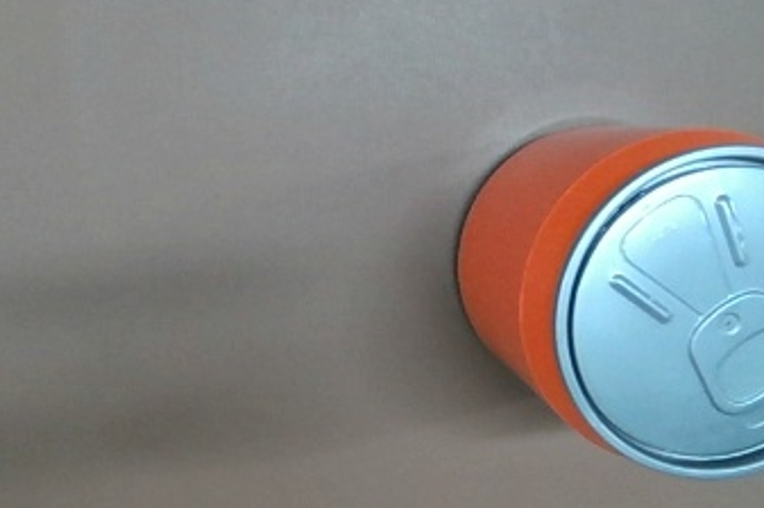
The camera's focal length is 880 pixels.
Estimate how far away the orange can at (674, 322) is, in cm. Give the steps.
Real size ≈ 17.0 cm
Edges: (674, 130), (674, 472)
Apparent size = 472 − 130 = 342 px
Distance from the camera = focal length × real size ÷ apparent size = 880 × 17.0 ÷ 342 = 43.7 cm
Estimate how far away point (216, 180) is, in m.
0.60
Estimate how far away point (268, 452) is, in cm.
64.7
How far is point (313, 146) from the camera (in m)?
0.60
